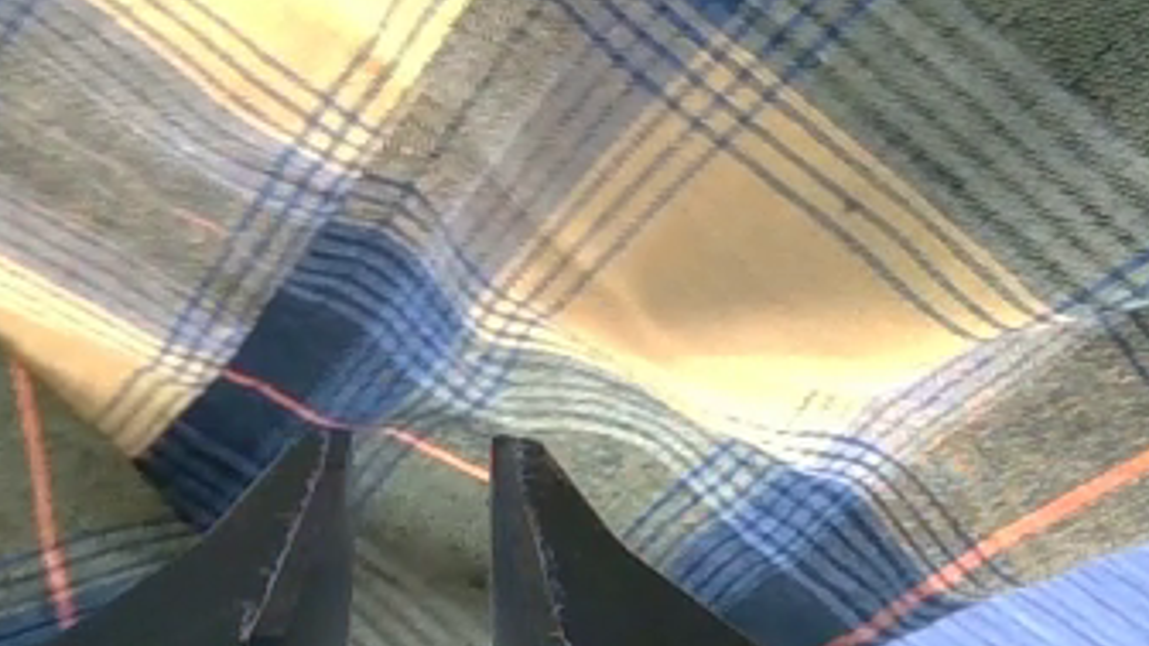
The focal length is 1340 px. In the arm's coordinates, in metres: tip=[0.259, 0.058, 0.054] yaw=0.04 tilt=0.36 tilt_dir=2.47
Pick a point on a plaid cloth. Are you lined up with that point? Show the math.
Plaid cloth: at (812, 1)
Going straight down, the gripper lands at: (478, 316)
Error right in the picture ≈ 0.034 m
Error up in the picture ≈ 0.052 m
Picture right, in the arm's axes = (cos(yaw), sin(yaw)) = (cos(0.04), sin(0.04)) = (0.999, 0.040)
Picture up, in the arm's axes = (-sin(yaw), cos(yaw)) = (-0.040, 0.999)
Move = error right × picture right + error up × picture up = 0.034 × (0.999, 0.040) + 0.052 × (-0.040, 0.999) = (0.032, 0.053) m
Goal = tip + move = (0.259, 0.058) + (0.032, 0.053) = (0.291, 0.111) m
Length of the move = √(0.032² + 0.053²) = 0.062 m
Lined up (within 0.02 m)? 0.062 ≥ 0.02, so no
